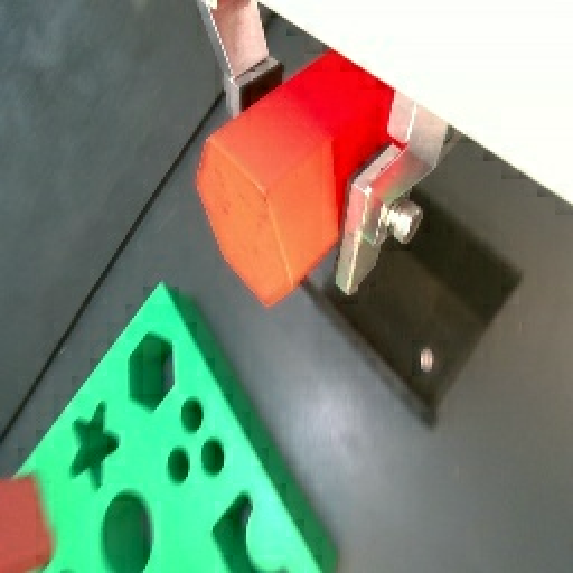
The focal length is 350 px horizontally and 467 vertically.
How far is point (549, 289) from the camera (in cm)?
26.9
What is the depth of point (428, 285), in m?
0.29
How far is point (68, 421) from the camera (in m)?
0.33
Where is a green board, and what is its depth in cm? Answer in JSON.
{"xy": [160, 459], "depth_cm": 29.1}
